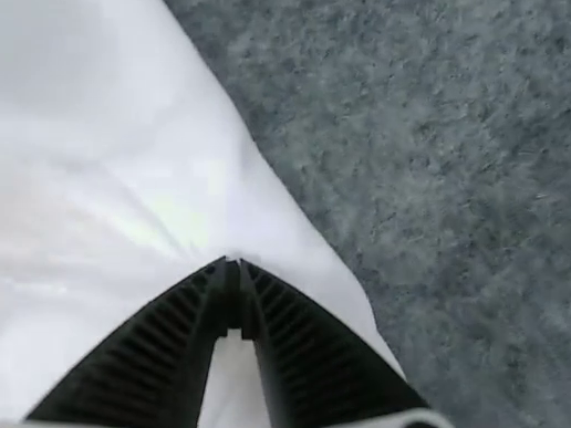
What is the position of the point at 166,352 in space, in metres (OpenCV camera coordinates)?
(-0.023, 0.027, 0.097)

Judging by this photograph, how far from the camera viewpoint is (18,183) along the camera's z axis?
122 mm

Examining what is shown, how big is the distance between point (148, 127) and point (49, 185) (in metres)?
0.029

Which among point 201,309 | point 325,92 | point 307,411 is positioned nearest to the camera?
point 307,411

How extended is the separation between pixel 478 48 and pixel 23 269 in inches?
5.25

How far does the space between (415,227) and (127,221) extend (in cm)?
8.2

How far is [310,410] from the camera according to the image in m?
0.085

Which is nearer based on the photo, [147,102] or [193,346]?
[193,346]

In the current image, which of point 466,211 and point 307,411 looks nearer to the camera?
point 307,411

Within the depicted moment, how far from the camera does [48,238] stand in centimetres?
12.8

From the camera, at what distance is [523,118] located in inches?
5.68

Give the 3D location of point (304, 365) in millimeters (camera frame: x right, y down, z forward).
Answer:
(4, 29, 95)

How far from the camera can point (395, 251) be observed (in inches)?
5.93

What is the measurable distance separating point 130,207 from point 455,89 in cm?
9.3

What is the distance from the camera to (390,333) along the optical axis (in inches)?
6.23

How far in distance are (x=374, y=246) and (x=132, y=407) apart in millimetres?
86

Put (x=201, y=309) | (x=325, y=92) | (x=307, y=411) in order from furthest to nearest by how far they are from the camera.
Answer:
(x=325, y=92)
(x=201, y=309)
(x=307, y=411)

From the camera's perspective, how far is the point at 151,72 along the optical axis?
0.122 meters

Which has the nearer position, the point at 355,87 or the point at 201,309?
the point at 201,309

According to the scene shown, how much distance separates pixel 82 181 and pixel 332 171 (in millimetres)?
66

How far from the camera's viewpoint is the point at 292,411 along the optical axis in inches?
3.33

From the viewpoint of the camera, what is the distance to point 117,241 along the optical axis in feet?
0.428

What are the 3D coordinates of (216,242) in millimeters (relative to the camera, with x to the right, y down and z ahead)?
(-19, 8, 134)
